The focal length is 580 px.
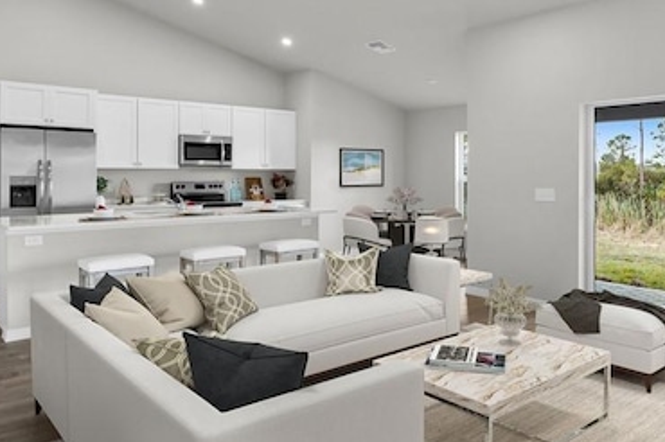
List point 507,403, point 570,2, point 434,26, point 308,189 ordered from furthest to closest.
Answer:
point 308,189
point 434,26
point 570,2
point 507,403

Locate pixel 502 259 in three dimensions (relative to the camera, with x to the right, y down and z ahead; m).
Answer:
(1.73, 0.39, 5.77)

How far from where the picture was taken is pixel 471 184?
5.99m

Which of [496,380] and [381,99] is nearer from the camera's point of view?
[496,380]

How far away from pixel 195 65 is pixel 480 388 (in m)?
6.69

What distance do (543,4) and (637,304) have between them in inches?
112

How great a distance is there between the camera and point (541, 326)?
13.0ft

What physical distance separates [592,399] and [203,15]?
615 centimetres

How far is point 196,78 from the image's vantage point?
8081 millimetres

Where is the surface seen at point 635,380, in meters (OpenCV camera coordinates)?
(1.94, 1.02, 3.61)

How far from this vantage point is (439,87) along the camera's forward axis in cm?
806

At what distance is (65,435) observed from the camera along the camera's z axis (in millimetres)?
2692

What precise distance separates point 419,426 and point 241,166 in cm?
644

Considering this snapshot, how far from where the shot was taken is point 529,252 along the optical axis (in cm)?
552

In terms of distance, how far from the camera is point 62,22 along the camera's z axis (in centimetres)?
709

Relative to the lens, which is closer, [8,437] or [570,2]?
[8,437]

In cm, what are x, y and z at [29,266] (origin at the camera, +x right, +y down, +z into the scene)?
(-239, 35, 486)

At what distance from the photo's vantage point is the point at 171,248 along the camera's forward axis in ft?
18.1

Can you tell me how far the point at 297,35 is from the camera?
23.4 feet

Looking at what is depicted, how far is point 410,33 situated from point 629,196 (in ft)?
9.63

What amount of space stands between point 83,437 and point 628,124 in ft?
15.4

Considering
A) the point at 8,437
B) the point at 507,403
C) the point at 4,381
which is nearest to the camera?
the point at 507,403

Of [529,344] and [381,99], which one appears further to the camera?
[381,99]
